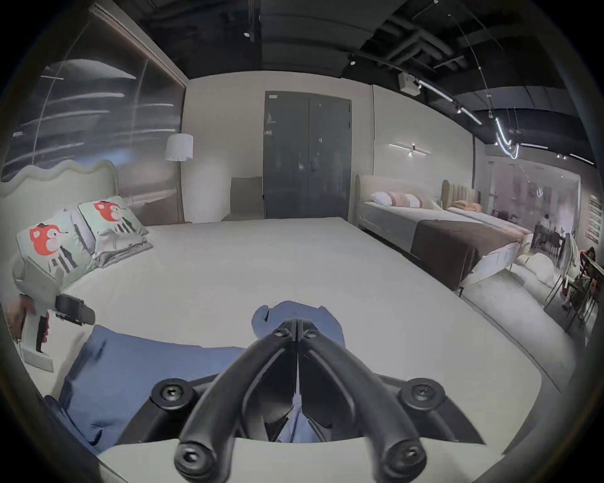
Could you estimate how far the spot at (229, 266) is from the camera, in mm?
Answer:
583 millimetres
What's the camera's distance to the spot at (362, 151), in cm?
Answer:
271.7 centimetres
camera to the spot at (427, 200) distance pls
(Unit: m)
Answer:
2.632 metres
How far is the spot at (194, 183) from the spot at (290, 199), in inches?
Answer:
62.2 inches
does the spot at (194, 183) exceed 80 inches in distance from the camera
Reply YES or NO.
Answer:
YES
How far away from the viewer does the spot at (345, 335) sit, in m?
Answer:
0.317 metres
